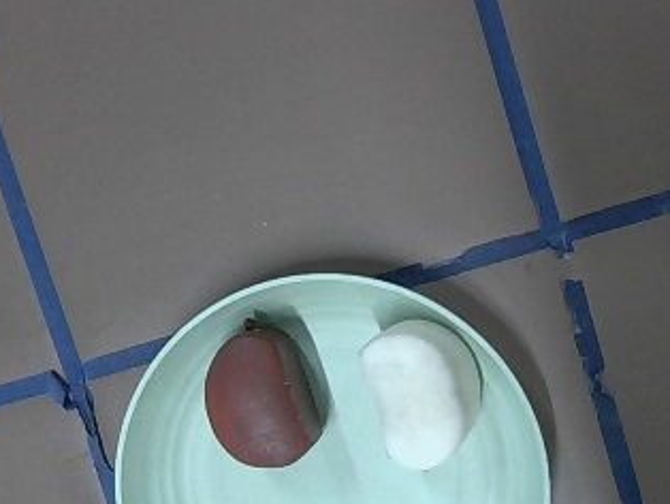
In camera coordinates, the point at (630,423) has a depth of 451 millimetres.
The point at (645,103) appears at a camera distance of 442 millimetres.
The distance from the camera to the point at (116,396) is 495 millimetres.
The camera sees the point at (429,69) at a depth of 459 millimetres.
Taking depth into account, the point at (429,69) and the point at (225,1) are 101 millimetres apart.
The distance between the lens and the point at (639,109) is 442 millimetres.
